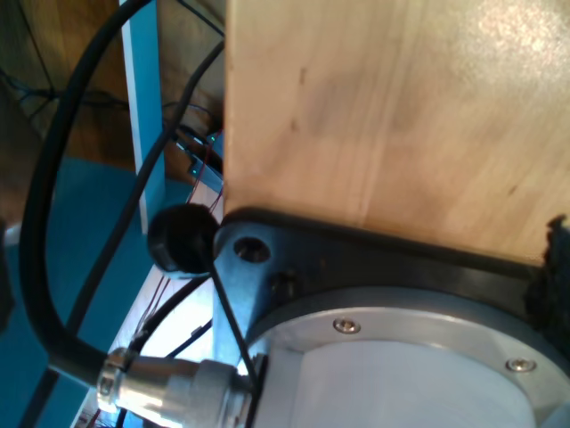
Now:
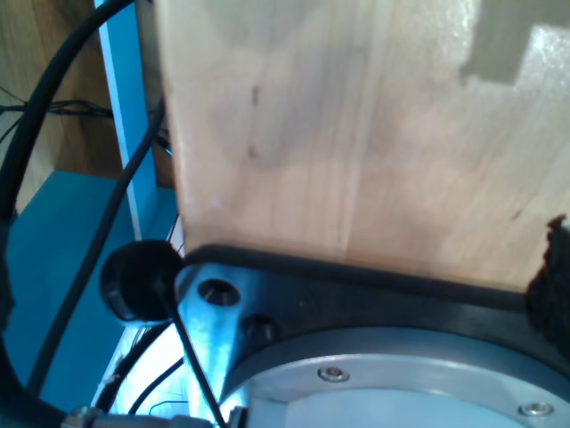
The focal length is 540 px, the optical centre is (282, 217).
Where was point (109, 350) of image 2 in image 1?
[110, 335]
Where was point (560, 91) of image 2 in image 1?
[553, 84]
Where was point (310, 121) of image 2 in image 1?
[345, 100]
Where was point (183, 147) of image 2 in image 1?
[234, 117]
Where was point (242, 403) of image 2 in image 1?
[264, 351]
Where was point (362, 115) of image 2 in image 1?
[389, 97]
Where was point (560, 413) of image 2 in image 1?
[542, 370]
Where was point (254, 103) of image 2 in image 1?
[300, 83]
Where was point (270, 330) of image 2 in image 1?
[292, 287]
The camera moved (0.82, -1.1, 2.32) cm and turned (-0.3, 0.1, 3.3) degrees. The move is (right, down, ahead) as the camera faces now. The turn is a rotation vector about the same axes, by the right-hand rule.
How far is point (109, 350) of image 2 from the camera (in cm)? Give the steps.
In image 1: (110, 335)
Lens distortion: small
With the camera's turn undone = (110, 335) rotated by (0.3, -0.1, -3.3) degrees = (116, 342)
Shift in y = 342 - 350 = -8 px, too small to triangulate
Depth by eye ≈ 111.4 cm
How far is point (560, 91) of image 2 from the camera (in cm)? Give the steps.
In image 1: (553, 84)
Lens distortion: small
With the camera's turn undone = (553, 84) rotated by (0.3, -0.1, -3.3) degrees = (544, 66)
Shift in y = 66 - 91 = -25 px
Pixels from centre = 66 - 217 = -151 px
Depth = (focal length × move down - pixels from centre × move ahead) / shift = (540 × (-1.1) - (-151) × 2.32) / (-25) = (-594 - (-350.32)) / (-25) = -243.68 / (-25) = 9.7 cm
